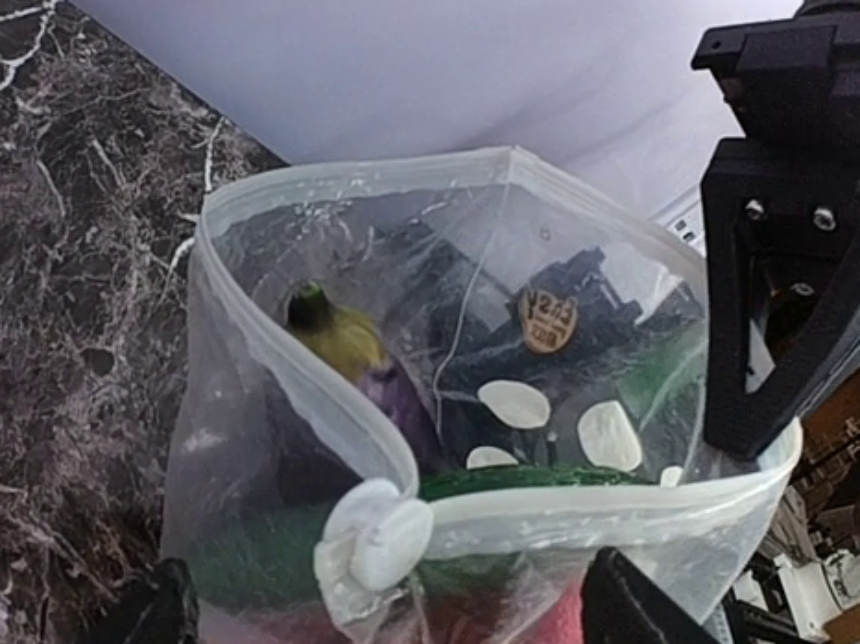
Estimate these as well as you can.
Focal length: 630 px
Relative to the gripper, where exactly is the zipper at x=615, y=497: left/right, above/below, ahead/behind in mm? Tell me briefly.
Approximately 38 millimetres right, 10 millimetres up and 10 millimetres forward.
